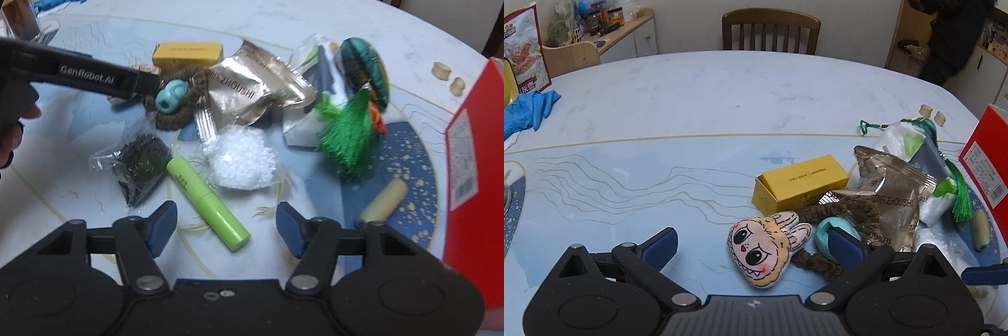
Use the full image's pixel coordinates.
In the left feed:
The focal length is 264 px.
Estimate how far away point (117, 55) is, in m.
0.309
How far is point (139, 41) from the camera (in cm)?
32.7
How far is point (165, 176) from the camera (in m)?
0.202
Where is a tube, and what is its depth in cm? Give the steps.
Position in the image: (207, 203)
Edges: (196, 212), (216, 195)
Apparent size = √((216 − 196)² + (212 − 195)²) = 26 px
True size ≈ 1.8 cm
Depth = focal length × true size / apparent size = 264 × 1.8 / 26 = 18.3 cm
